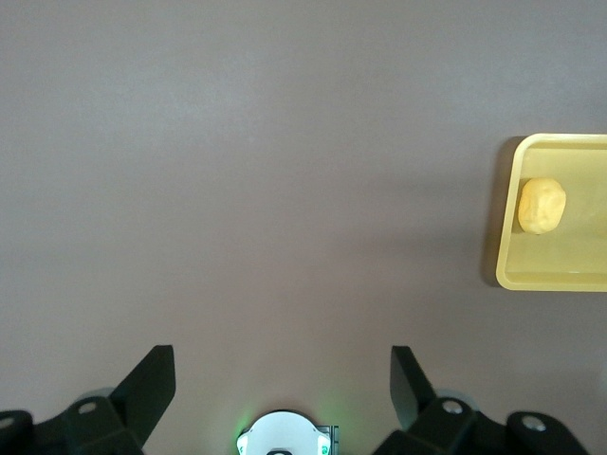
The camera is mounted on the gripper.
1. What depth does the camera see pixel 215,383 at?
Around 700 millimetres.
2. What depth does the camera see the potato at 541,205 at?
Around 564 millimetres.
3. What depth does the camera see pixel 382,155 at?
Around 592 millimetres.
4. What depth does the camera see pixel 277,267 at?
Around 641 millimetres.
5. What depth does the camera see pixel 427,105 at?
Around 572 millimetres.
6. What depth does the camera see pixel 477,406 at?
Around 694 millimetres.
